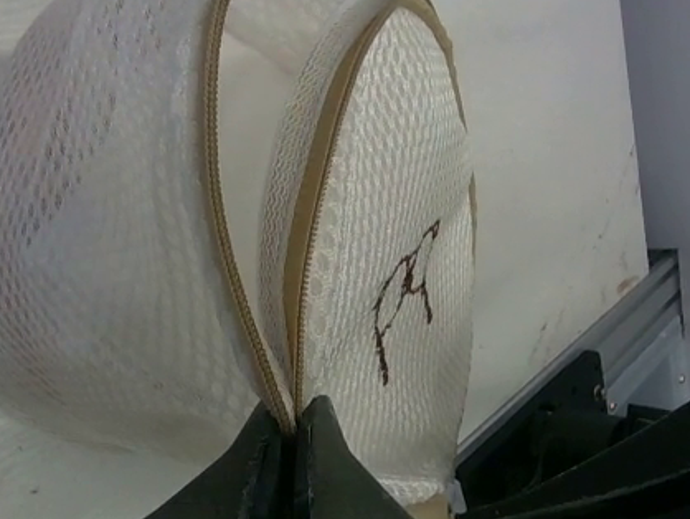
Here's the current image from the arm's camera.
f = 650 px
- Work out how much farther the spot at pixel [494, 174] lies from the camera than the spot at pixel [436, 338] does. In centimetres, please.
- about 25.0 cm
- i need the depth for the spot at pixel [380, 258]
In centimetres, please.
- about 17.0 cm
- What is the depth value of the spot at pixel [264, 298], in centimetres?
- about 14.2 cm
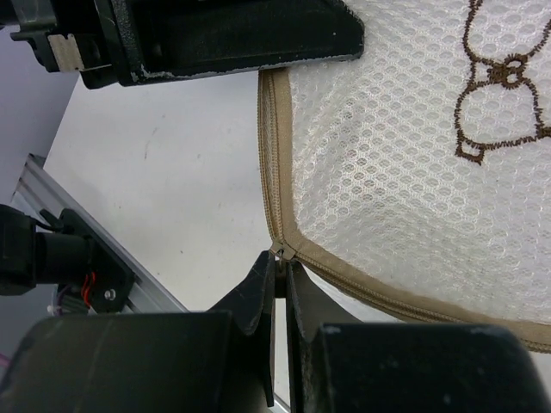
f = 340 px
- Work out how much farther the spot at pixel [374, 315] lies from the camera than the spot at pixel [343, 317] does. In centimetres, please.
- about 16.9 cm
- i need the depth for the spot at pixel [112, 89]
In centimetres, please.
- about 50.8 cm
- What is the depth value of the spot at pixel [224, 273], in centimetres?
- about 33.3 cm
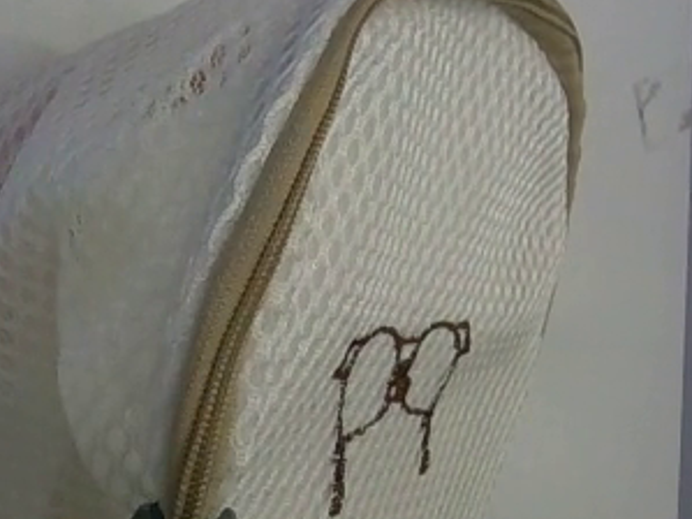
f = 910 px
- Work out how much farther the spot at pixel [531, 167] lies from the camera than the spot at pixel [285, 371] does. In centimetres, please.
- about 5.4 cm
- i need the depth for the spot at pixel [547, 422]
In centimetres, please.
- about 48.6 cm
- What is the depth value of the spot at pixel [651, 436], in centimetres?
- about 60.5 cm
